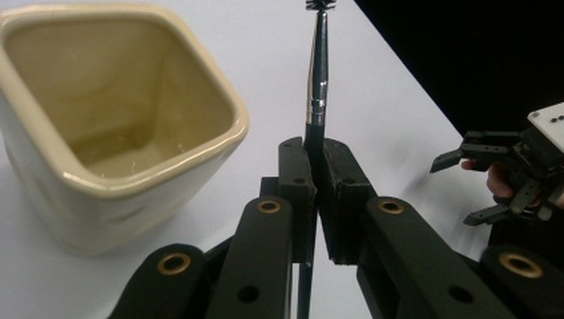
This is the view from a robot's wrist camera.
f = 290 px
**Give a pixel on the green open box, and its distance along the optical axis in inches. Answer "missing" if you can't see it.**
missing

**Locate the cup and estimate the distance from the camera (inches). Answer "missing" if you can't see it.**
(100, 165), 8 inches

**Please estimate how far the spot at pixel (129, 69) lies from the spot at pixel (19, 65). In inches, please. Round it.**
2 inches.

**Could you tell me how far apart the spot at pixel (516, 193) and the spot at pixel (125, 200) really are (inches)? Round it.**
15 inches.

